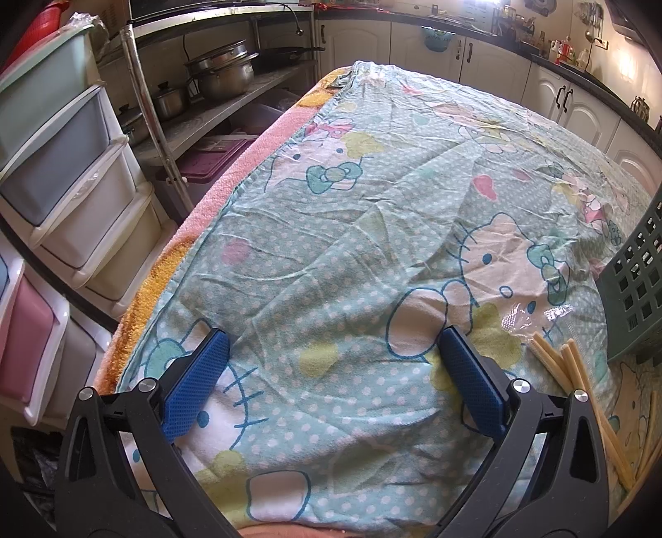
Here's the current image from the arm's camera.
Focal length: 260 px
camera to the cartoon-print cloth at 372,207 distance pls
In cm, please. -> 14.7 cm
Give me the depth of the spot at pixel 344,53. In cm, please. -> 109.0 cm
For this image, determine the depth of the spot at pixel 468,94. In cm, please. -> 30.0 cm
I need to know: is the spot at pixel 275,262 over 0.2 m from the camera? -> no
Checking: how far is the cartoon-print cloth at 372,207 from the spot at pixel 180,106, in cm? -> 92.2 cm
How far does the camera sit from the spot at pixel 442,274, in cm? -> 11.9 cm
